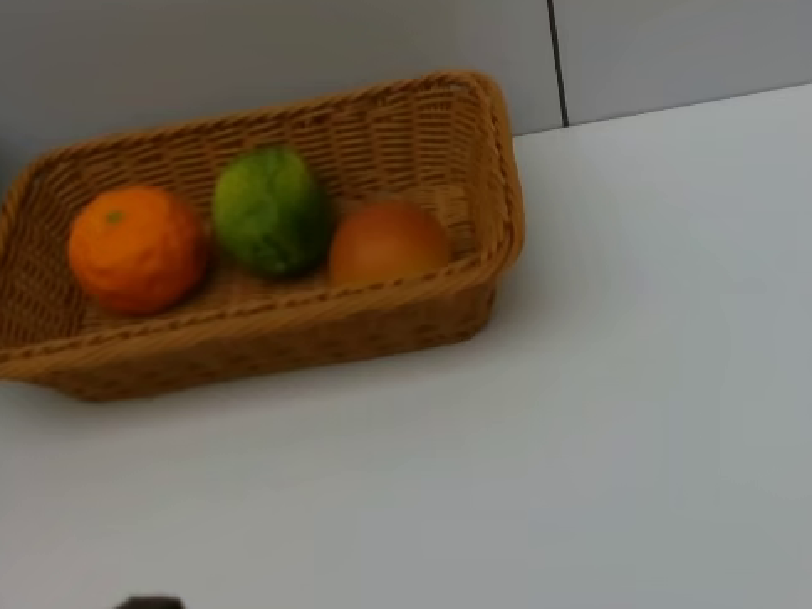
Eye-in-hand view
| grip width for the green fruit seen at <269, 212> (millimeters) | 67 |
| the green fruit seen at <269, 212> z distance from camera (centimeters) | 55.2 |
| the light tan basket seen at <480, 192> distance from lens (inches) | 23.3 |
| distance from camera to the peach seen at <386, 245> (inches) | 20.8 |
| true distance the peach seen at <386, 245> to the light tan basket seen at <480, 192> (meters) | 0.088 |
